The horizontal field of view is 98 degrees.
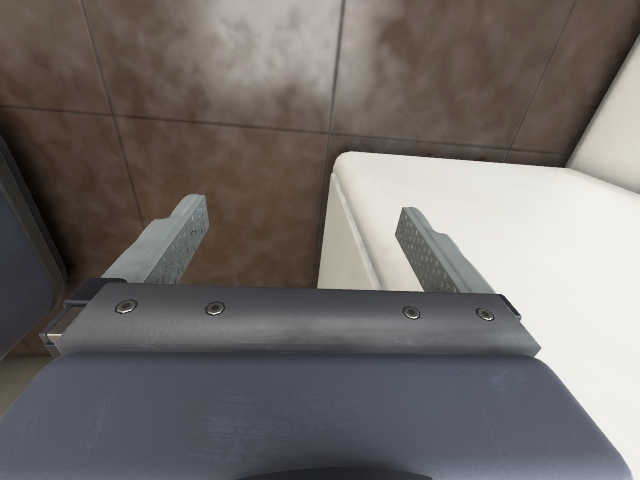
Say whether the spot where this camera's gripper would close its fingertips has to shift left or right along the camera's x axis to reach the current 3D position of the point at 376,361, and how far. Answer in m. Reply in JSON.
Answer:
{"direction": "right", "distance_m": 0.020}

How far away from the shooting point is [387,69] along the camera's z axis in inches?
18.09

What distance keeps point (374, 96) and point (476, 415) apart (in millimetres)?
514

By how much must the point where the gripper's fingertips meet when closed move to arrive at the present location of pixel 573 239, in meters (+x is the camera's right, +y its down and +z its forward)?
(0.260, 0.013, 0.114)

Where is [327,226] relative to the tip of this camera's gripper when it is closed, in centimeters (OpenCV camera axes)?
(2.2, -1.0, 33.4)

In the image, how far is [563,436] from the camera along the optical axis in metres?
0.05

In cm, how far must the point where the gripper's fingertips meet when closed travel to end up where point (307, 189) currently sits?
40.5

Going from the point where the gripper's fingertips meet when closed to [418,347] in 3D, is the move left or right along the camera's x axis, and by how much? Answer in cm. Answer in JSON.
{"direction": "right", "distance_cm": 3.1}

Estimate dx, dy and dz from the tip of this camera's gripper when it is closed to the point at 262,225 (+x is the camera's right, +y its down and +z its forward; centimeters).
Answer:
(-11.4, -1.7, 43.0)

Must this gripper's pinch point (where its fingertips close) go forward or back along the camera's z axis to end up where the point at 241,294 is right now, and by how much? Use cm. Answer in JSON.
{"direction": "back", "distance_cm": 8.9}

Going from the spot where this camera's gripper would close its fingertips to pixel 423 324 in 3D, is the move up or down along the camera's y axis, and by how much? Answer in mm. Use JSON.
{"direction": "down", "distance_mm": 35}

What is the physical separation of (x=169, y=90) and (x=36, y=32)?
179 millimetres

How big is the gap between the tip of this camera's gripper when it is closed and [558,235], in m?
0.28

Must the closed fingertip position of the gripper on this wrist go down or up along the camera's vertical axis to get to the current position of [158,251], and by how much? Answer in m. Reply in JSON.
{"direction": "down", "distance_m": 0.018}

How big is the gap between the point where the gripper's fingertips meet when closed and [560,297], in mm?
188

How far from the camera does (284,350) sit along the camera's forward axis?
0.206 feet

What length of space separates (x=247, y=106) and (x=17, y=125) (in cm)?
37.5

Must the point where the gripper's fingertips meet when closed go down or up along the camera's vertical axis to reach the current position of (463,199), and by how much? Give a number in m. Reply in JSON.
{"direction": "up", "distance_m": 0.036}

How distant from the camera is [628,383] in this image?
141 millimetres

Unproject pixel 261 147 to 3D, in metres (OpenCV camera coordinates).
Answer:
(-0.106, -0.168, 0.508)
